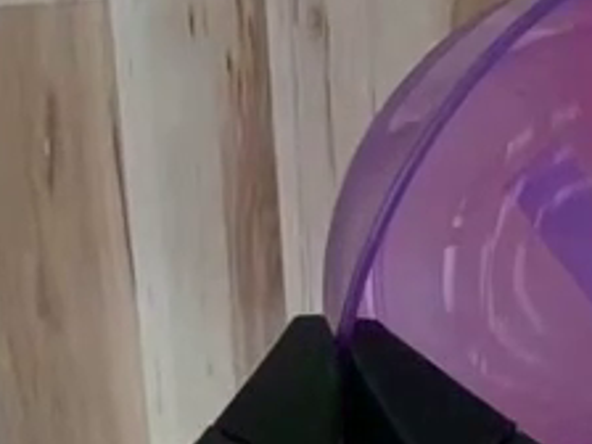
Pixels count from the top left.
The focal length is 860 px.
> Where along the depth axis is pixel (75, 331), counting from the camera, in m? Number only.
0.242
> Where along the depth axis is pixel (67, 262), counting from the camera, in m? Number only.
0.240
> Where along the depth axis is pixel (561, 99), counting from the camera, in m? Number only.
0.134
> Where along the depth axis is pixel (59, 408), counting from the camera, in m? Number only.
0.243
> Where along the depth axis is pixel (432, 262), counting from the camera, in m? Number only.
0.135
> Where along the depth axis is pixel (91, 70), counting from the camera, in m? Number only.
0.236
